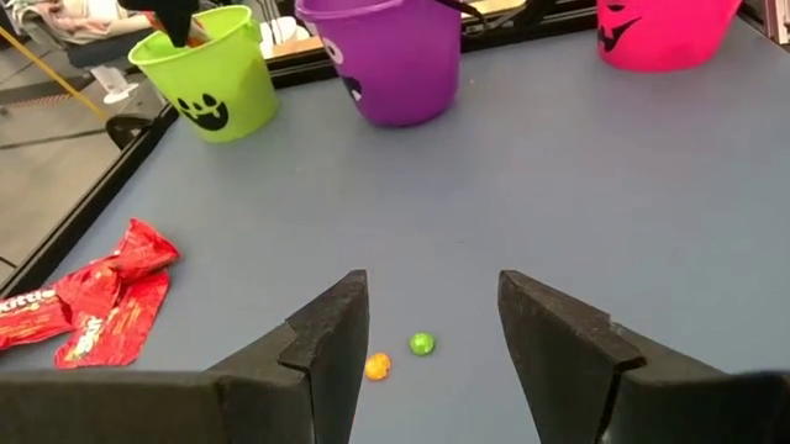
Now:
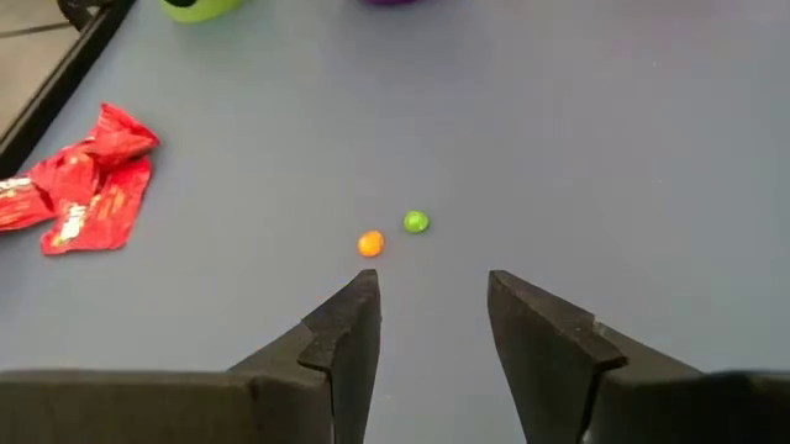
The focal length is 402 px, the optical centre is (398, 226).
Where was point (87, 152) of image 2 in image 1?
[111, 266]
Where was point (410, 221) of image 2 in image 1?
[416, 343]
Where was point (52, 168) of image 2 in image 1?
[77, 281]
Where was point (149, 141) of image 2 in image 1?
[171, 254]
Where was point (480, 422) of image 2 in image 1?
out of view
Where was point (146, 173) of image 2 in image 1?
[164, 286]
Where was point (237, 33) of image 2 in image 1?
[260, 153]
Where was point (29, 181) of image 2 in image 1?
[53, 294]
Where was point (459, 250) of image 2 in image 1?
[466, 374]
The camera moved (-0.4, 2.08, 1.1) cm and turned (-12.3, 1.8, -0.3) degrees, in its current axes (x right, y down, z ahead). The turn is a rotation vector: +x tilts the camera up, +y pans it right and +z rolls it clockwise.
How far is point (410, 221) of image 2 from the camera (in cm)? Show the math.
Same point in image 1: (416, 343)
Lens distortion: small
With the camera's turn undone = (416, 343) rotated by (12.3, -1.8, 0.3) degrees = (403, 254)
Parallax in y = 254 - 221 = 33 px
Pixels from centre = 254 - 226 = 28 px
Depth = (focal length * move down - pixels from centre * move ahead) / parallax = (402 * 2.08 - 28 * 1.1) / 33 = (836.16 - 30.8) / 33 = 805.36 / 33 = 24.4 cm
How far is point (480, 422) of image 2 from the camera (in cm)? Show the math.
Same point in image 1: out of view, so can't triangulate
Depth by eye ~ 18.7 cm
